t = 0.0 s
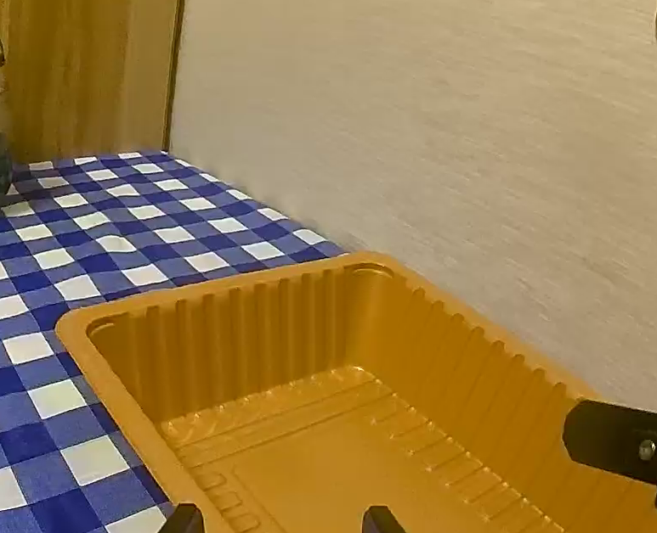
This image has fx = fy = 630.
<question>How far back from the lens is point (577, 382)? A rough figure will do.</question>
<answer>31 centimetres</answer>
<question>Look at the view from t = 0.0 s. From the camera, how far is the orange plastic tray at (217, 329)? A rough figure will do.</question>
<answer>33 centimetres</answer>
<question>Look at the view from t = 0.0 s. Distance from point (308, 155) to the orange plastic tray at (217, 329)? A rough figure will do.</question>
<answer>29 centimetres</answer>
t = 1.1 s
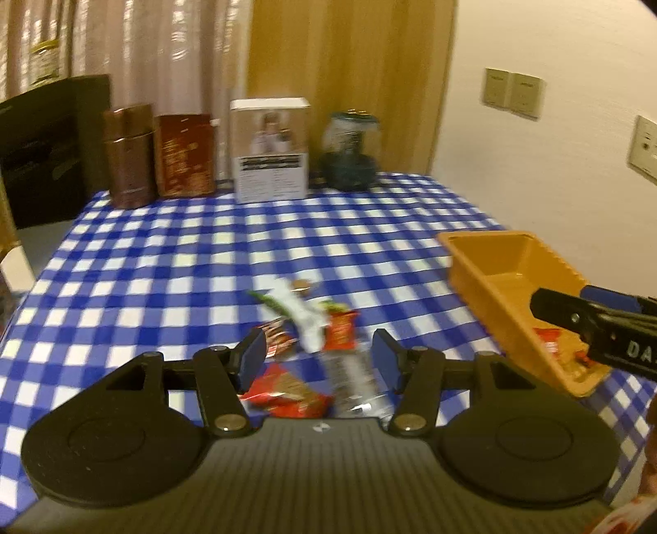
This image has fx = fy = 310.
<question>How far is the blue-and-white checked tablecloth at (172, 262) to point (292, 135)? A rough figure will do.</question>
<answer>30 centimetres</answer>
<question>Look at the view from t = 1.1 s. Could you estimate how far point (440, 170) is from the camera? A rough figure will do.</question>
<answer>76 centimetres</answer>
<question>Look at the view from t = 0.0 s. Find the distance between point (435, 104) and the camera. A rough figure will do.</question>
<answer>46 centimetres</answer>
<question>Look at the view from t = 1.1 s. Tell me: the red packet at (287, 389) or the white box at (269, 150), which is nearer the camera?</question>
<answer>the red packet</answer>
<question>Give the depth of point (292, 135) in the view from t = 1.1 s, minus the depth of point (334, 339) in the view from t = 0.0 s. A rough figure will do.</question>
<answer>13 centimetres</answer>
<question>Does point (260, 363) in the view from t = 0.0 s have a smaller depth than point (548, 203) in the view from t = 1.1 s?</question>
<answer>yes</answer>
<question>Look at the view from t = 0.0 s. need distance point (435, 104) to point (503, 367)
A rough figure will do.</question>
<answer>22 centimetres</answer>
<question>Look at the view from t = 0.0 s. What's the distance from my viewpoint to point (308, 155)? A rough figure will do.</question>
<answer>58 centimetres</answer>
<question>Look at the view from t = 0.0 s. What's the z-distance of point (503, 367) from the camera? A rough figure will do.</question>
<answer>33 centimetres</answer>
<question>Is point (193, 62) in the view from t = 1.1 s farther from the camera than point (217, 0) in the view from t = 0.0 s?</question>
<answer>yes</answer>
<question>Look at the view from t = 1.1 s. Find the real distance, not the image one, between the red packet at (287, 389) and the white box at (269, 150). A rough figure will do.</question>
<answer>42 centimetres</answer>
